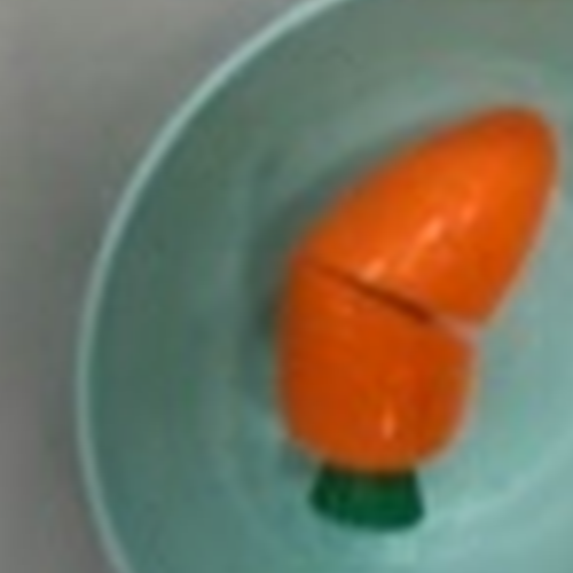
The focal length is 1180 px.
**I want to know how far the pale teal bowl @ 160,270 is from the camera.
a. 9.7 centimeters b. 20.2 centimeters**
b.

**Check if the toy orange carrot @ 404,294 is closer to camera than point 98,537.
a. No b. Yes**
b.

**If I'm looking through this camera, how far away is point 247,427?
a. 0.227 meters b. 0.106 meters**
a.

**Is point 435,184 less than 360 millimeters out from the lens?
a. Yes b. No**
a.

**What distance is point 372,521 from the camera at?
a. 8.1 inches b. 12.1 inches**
a.

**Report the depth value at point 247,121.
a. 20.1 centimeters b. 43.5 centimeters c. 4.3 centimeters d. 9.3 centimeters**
a.

